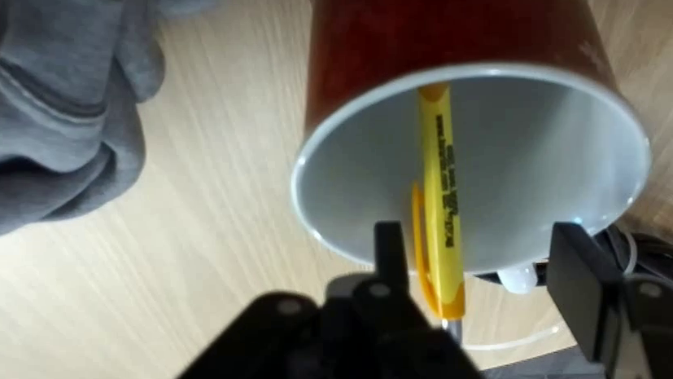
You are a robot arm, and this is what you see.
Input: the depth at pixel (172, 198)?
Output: Roughly 33.0 cm
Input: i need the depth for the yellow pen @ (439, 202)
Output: Roughly 17.8 cm
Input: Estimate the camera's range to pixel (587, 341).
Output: Roughly 13.6 cm
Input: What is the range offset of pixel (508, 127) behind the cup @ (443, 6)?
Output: Roughly 6.1 cm
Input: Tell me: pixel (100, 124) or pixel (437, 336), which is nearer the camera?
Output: Pixel (437, 336)
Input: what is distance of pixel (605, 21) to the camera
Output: Roughly 22.2 cm
